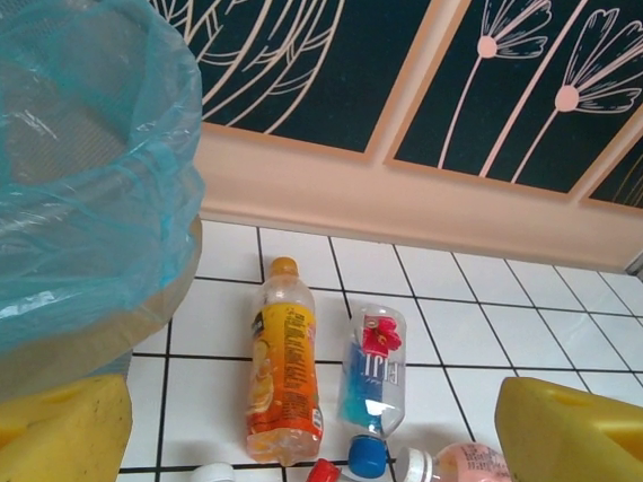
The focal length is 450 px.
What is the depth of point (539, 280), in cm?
69.3
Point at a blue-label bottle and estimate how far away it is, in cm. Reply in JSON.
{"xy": [373, 384], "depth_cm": 39.4}
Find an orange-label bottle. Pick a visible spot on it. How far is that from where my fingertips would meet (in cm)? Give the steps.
Where the fingertips would meet: at (313, 397), depth: about 9.4 cm
Orange-label bottle: at (283, 373), depth: about 36.6 cm
Ahead = object depth - fingertip depth = 36.6 - 9.4 = 27.2 cm
Right of the fingertips: about -2.0 cm
Down from the fingertips: about 7.9 cm
Straight-line distance = sqrt(ahead^2 + right^2 + down^2) = sqrt(27.2^2 + (-2.0)^2 + 7.9^2) = 28.4 cm
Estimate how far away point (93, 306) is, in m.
0.157
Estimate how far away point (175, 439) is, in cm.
35.8
